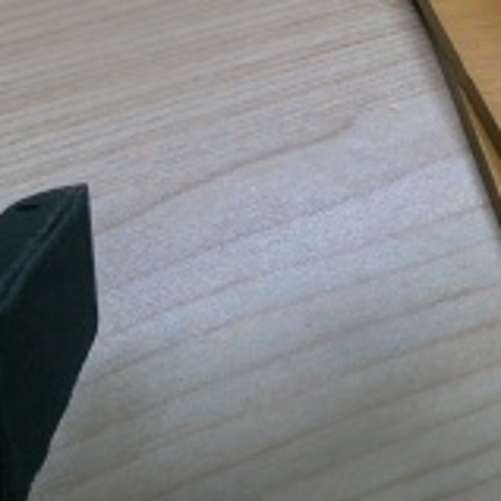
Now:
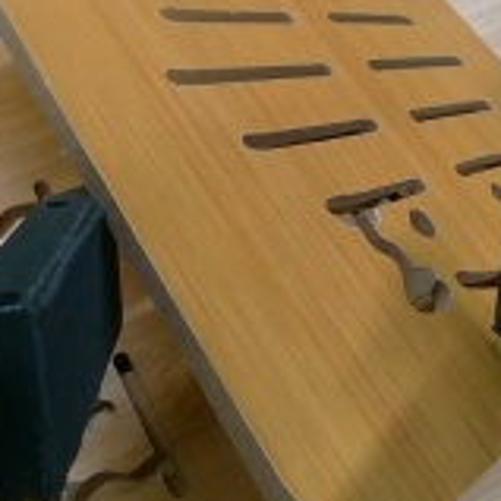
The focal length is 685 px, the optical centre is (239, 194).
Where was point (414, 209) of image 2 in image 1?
out of view
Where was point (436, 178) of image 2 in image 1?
out of view
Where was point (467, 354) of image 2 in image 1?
out of view
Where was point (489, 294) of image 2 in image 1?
out of view
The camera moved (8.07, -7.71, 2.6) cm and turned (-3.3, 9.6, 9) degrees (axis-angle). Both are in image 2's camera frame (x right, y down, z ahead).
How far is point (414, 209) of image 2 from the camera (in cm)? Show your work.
Match in image 1: out of view, so can't triangulate
Depth by eye ≈ 11.4 cm
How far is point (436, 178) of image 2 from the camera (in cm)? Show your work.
Match in image 1: out of view, so can't triangulate
Depth by eye ≈ 12.7 cm
